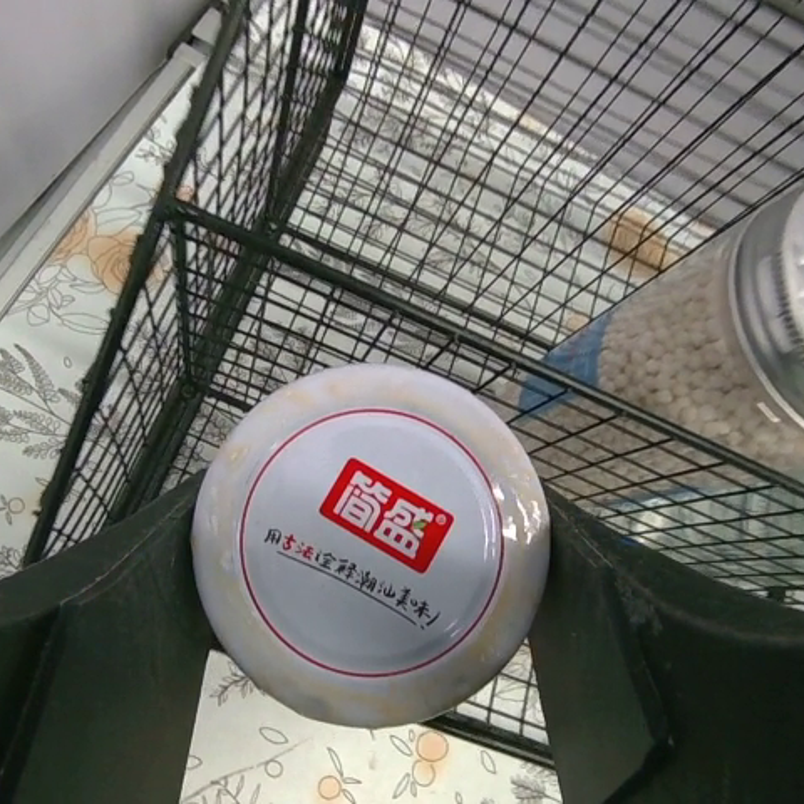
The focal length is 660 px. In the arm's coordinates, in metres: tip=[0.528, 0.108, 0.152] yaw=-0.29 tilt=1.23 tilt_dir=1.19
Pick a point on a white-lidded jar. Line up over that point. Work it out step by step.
White-lidded jar: at (374, 520)
Where the gripper would land: (371, 487)
Error right in the image: about -0.009 m
Error up in the image: about -0.013 m
Image right, in the arm's axes = (cos(yaw), sin(yaw)) = (cos(-0.29), sin(-0.29)) = (0.958, -0.286)
Image up, in the arm's axes = (-sin(yaw), cos(yaw)) = (0.286, 0.958)
Move = error right * image right + error up * image up = -0.009 * (0.958, -0.286) + (-0.013) * (0.286, 0.958) = (-0.012, -0.010) m
New position = tip + move = (0.528, 0.108) + (-0.012, -0.010) = (0.516, 0.098) m
Distance to move = sqrt((-0.012)^2 + (-0.010)^2) = 0.016 m
Lined up before the move (within 0.02 m)? 0.016 < 0.02, so yes
